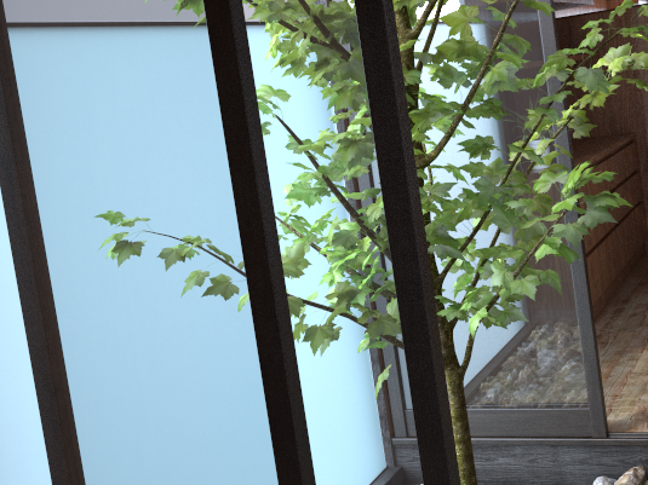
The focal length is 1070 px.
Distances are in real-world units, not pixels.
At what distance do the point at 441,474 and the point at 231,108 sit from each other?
25.4 inches

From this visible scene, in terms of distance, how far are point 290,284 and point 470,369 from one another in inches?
86.7

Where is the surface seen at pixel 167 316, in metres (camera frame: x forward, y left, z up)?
(1.78, 0.26, -0.12)

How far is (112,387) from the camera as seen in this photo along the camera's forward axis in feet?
6.08

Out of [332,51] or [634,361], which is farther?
[634,361]

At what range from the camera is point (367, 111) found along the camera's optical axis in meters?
1.61

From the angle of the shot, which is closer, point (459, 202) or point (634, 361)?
point (459, 202)

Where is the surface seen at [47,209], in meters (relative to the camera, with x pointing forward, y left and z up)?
(1.84, 0.47, 0.06)

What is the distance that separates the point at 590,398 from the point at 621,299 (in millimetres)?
2095

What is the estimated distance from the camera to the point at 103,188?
1.78 metres

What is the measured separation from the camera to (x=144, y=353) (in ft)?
5.94

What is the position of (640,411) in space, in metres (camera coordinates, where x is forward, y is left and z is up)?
(3.86, -1.13, -0.61)

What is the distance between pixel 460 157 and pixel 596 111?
10.9 ft

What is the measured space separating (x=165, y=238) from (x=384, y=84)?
451mm

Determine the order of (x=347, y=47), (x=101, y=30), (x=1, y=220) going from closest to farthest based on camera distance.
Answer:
1. (x=347, y=47)
2. (x=101, y=30)
3. (x=1, y=220)

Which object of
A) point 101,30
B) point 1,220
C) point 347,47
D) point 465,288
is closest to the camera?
point 347,47

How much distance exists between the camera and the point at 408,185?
1588 millimetres

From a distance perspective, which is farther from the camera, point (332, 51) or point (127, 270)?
point (127, 270)

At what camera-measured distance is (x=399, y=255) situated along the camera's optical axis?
1.62 meters

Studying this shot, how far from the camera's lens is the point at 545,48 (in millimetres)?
3474

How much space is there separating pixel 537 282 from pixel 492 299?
200 millimetres

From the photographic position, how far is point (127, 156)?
1751 millimetres

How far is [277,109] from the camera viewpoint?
167 cm
